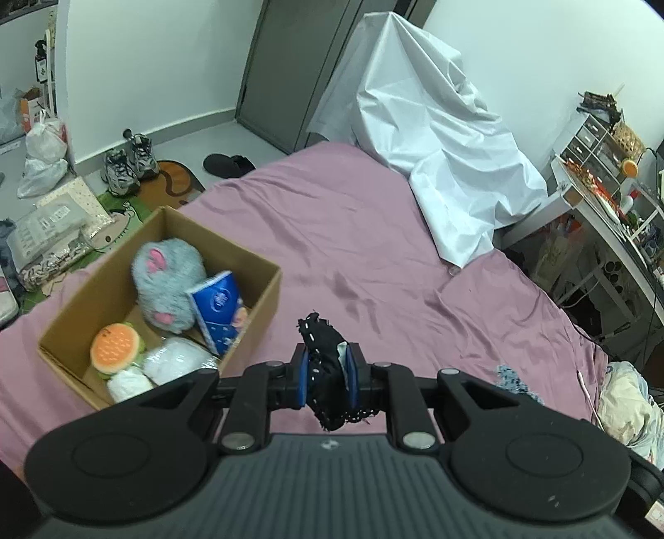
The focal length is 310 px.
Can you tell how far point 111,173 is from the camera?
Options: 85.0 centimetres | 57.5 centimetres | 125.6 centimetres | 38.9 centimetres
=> 85.0 centimetres
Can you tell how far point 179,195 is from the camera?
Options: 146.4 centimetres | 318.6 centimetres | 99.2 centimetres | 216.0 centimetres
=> 99.2 centimetres
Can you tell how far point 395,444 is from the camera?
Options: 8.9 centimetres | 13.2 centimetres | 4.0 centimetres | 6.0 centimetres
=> 6.0 centimetres
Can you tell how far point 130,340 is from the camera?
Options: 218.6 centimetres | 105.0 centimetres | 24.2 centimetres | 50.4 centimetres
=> 24.2 centimetres
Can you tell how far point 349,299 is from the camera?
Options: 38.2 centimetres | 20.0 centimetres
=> 38.2 centimetres
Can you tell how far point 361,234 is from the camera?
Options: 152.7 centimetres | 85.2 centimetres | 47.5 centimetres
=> 47.5 centimetres
